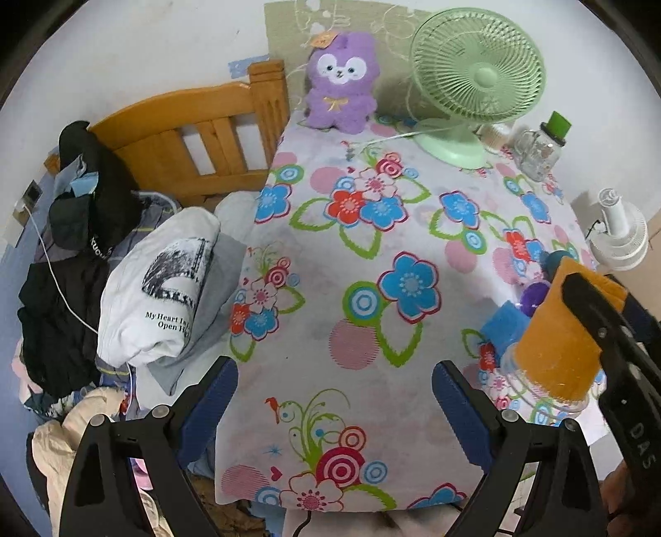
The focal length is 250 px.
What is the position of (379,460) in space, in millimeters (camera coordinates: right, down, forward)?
(51, 190, 231)

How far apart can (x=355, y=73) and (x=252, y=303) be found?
1.429ft

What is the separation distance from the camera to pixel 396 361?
278 mm

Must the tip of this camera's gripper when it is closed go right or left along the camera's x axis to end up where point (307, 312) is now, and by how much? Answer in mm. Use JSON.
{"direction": "left", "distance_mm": 29}

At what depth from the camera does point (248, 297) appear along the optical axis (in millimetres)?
306

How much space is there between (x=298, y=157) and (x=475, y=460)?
0.47 m

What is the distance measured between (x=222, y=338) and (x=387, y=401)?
1.015 feet

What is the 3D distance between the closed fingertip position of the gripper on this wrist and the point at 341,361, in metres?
0.15

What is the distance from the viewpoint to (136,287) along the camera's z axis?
1.264 ft

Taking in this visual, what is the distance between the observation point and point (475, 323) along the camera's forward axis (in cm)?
29.5

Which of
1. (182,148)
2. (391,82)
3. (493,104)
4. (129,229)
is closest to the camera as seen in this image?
(493,104)

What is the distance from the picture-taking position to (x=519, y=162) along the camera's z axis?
43.2cm

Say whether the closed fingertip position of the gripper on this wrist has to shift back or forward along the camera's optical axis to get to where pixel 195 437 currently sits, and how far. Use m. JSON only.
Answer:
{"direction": "back", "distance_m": 0.064}

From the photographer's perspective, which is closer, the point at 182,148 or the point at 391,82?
the point at 391,82

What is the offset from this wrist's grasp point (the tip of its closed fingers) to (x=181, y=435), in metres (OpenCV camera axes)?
(-0.047, 0.011, -0.071)

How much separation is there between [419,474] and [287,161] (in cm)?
51.0

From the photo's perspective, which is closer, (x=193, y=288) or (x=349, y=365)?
(x=349, y=365)

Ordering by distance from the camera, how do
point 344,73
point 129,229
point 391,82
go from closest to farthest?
point 344,73, point 391,82, point 129,229

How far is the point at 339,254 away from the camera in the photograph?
0.33m

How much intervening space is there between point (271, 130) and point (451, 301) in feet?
1.70

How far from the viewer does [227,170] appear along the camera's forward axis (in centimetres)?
62.9

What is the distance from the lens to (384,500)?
209mm

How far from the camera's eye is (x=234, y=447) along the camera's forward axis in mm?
232

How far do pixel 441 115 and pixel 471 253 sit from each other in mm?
387

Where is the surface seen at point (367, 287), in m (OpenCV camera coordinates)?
(0.042, -0.001, 0.314)

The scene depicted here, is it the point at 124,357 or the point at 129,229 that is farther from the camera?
the point at 129,229

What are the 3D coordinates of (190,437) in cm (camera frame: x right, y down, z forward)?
(-4.7, 4.9, 6.3)
